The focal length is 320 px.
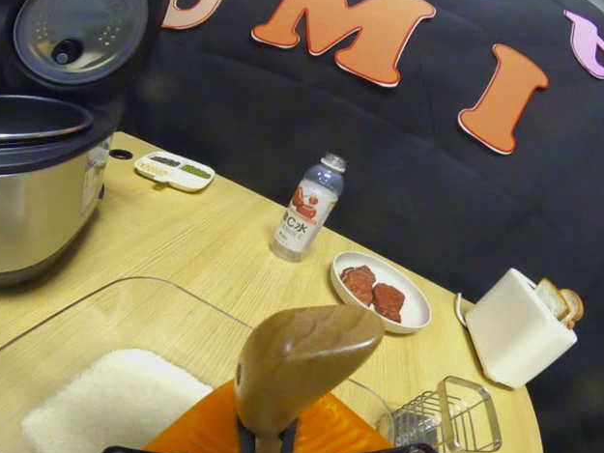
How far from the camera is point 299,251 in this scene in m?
0.479

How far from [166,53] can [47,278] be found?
28.31 inches

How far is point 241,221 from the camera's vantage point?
1.803ft

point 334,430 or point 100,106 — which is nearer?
point 334,430

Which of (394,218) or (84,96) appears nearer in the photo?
(84,96)

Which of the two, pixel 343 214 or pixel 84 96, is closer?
pixel 84 96

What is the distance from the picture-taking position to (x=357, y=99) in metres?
0.621

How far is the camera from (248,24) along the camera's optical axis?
58.4cm

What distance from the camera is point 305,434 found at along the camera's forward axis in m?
0.082

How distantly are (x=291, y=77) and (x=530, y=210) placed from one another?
0.668 meters

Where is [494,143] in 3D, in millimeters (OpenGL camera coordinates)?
(443, 217, -589)

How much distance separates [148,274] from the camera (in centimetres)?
32.0

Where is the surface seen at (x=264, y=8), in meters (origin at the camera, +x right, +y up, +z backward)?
(-0.067, 0.588, -0.559)

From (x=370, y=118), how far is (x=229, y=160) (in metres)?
0.358

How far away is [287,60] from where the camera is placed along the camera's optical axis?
0.612m

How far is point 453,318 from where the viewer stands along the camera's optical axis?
0.541 meters

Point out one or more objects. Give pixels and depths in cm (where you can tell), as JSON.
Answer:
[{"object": "bench", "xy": [186, 253], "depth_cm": 39.1}, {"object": "wire chopstick holder", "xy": [451, 417]}, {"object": "wooden spoon", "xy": [303, 365], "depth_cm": 7.3}]

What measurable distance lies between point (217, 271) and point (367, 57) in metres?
0.582
